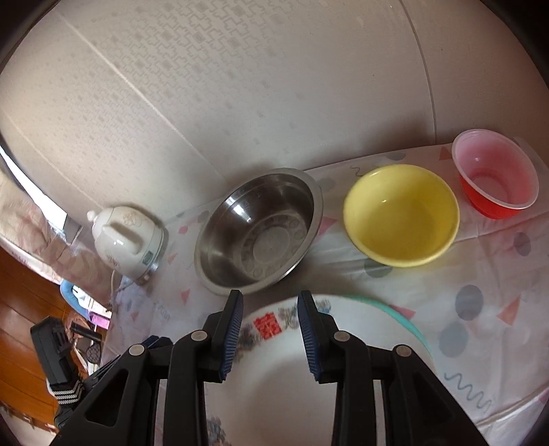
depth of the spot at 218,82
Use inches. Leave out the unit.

8.9

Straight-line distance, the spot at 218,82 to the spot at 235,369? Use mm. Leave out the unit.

343

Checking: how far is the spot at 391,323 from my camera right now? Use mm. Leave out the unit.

118

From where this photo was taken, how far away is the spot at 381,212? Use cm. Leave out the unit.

20.6

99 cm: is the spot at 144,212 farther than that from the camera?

no

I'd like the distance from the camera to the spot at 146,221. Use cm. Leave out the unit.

41.4

